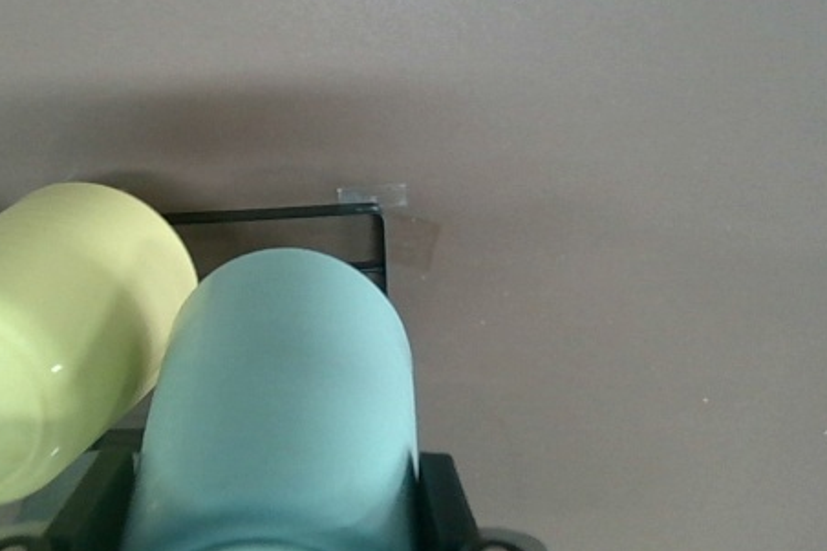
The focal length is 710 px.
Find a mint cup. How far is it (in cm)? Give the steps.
Pixel: (269, 409)
Opposite edges: (139, 456), (418, 456)
Apparent size = 418 - 139 = 279 px
Physical size ≈ 5.8 cm
Depth = focal length * physical size / apparent size = 710 * 5.8 / 279 = 14.8 cm
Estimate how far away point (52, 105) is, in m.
0.303
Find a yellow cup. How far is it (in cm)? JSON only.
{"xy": [13, 339], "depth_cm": 15.8}
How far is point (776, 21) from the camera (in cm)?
29.6
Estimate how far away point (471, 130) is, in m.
0.308
